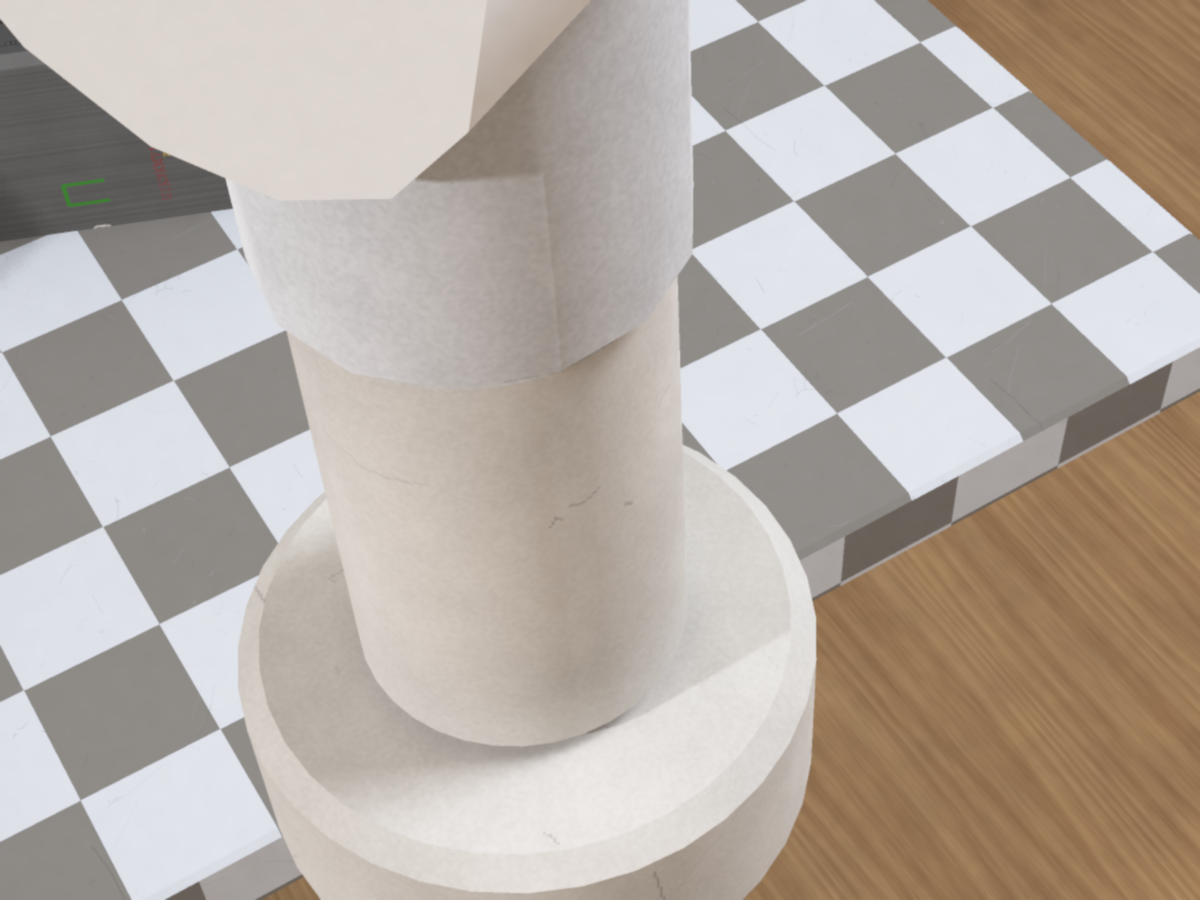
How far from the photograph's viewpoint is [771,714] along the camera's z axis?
0.955 feet

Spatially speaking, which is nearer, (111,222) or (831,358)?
(831,358)

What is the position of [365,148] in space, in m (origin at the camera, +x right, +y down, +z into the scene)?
(-0.020, -0.026, 0.180)

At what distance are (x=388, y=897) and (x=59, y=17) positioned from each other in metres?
0.14

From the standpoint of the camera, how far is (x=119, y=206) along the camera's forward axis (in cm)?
71.0

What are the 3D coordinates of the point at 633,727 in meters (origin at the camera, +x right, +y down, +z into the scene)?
(0.005, 0.038, 0.290)

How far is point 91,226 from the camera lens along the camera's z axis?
2.345 feet

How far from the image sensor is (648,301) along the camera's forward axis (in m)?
0.23

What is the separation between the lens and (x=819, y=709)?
1.67 meters

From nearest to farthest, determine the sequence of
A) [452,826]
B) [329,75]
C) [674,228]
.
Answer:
[329,75] < [674,228] < [452,826]

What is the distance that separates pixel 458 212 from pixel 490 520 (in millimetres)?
52

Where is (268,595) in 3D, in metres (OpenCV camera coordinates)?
(-0.048, 0.021, 0.308)

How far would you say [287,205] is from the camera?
214 mm

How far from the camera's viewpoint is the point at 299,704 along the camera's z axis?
29.6 cm

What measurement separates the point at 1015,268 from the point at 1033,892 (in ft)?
3.19

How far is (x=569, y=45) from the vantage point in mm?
196

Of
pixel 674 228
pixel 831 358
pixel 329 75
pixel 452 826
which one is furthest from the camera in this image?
pixel 831 358

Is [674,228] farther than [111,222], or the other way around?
[111,222]

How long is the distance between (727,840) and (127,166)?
467 millimetres

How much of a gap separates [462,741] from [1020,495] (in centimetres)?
154.9

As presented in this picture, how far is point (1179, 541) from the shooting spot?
5.763ft

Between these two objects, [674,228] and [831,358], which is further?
[831,358]

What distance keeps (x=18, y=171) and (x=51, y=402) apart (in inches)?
3.22
